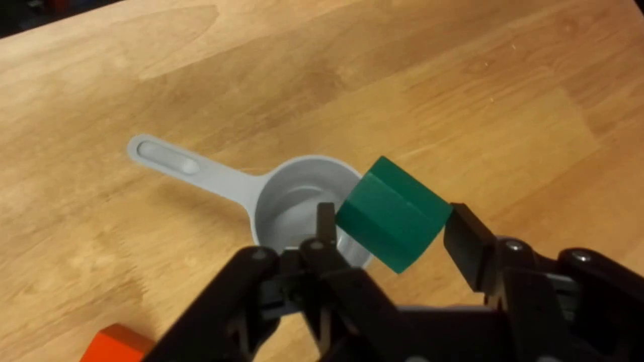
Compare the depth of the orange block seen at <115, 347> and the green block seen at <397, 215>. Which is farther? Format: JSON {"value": "orange block"}
